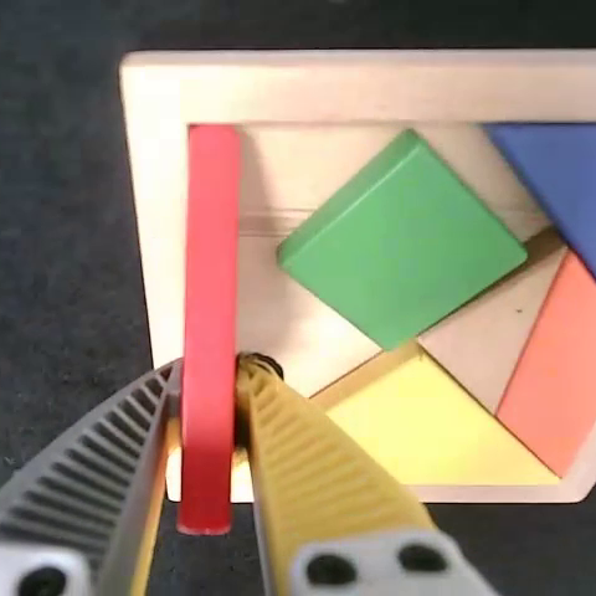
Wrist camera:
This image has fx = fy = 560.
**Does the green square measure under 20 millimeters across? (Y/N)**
N

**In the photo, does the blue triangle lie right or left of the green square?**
right

